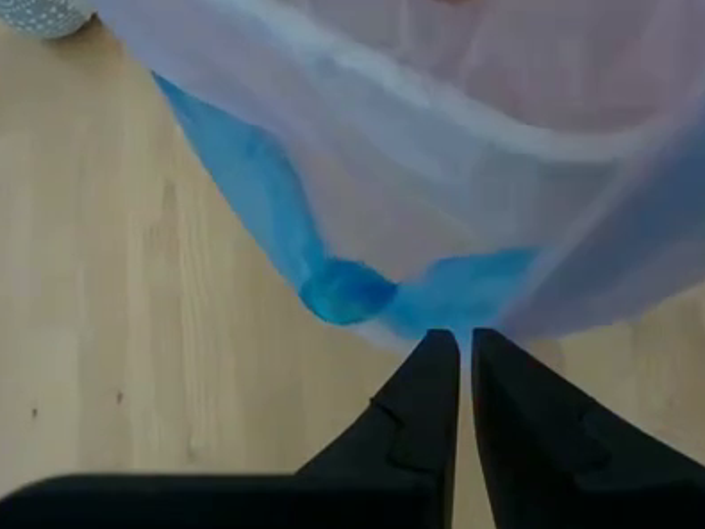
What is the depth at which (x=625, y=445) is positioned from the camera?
0.060m

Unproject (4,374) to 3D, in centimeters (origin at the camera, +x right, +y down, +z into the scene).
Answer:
(-26.5, 8.4, 47.4)

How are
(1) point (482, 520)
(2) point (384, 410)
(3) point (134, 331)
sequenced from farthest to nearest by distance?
(3) point (134, 331)
(1) point (482, 520)
(2) point (384, 410)

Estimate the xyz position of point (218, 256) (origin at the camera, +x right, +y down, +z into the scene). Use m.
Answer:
(-0.097, -0.006, 0.436)

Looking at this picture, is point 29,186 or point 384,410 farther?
point 29,186

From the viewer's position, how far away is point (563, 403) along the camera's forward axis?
0.071 meters

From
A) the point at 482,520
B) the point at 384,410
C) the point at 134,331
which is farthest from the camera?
the point at 134,331

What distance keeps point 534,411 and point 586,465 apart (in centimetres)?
1.3

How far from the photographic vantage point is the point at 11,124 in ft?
1.705

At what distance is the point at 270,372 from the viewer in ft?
1.338

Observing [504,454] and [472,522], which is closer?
[504,454]

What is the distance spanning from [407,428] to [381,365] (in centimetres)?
32.2

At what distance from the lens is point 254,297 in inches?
16.59

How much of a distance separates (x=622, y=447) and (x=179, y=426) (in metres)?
0.402

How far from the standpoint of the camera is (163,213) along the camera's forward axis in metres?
0.458

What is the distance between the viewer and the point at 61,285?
473mm

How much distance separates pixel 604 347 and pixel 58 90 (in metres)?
0.480

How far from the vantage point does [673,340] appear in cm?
33.1

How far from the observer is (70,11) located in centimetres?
48.6

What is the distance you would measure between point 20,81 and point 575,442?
585mm

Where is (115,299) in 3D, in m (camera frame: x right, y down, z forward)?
(-0.177, 0.026, 0.456)

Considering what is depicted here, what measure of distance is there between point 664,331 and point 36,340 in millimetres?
452

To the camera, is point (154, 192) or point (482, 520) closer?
point (482, 520)
